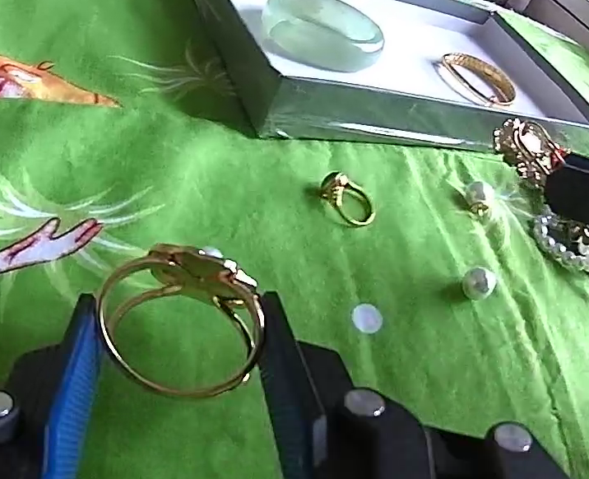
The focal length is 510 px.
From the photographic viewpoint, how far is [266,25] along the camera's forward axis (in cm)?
27.5

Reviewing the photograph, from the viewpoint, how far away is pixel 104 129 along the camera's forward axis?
0.19 m

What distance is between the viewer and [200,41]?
0.850 feet

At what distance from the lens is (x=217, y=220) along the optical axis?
0.598 ft

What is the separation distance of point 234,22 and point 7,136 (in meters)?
0.12

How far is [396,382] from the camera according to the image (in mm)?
166

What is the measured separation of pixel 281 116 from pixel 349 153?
42mm

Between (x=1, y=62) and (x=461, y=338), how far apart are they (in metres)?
0.23

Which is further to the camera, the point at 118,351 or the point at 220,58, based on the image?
the point at 220,58

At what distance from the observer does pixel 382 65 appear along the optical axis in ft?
1.02

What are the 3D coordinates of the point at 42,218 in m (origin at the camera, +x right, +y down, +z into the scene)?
(-0.083, -0.006, 0.153)

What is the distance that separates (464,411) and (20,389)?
0.475 ft

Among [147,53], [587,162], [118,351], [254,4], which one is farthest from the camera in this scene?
[254,4]

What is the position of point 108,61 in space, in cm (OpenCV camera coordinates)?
(-8.7, -8.6, 22.1)

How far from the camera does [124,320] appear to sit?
5.68 inches

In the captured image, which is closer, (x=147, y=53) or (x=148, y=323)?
(x=148, y=323)

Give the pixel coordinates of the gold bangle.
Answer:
(177,330)

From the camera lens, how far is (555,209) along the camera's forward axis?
0.18m
